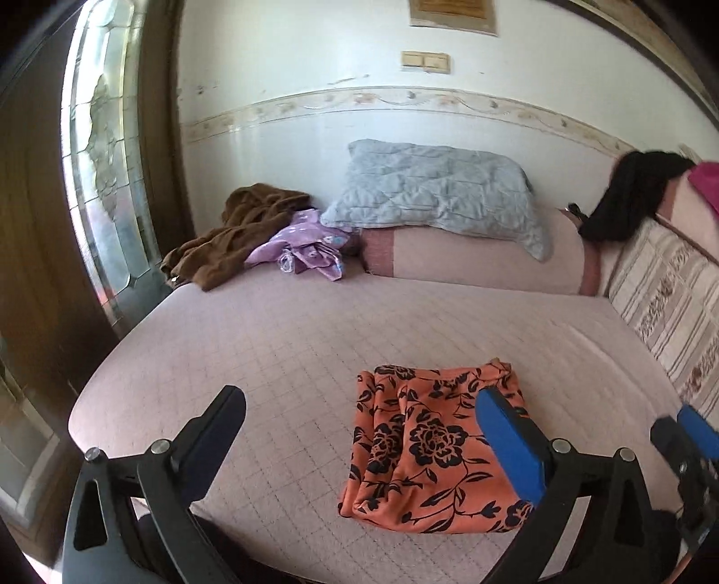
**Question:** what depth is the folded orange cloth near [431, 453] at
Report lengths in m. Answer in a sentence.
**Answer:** Relative to the camera, the folded orange cloth near [431, 453] sits at a depth of 0.275 m.

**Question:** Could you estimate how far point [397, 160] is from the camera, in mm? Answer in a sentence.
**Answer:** The range from the camera to point [397, 160] is 745 mm.

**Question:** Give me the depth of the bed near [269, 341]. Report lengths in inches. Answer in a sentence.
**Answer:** From where the picture was taken, the bed near [269, 341] is about 20.7 in away.

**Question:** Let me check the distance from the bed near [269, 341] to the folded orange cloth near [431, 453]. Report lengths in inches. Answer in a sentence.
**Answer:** The distance from the bed near [269, 341] to the folded orange cloth near [431, 453] is 14.7 in.

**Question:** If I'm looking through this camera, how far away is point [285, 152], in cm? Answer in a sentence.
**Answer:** In camera coordinates, point [285, 152] has a depth of 94.7 cm.

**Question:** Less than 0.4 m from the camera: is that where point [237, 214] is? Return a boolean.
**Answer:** False

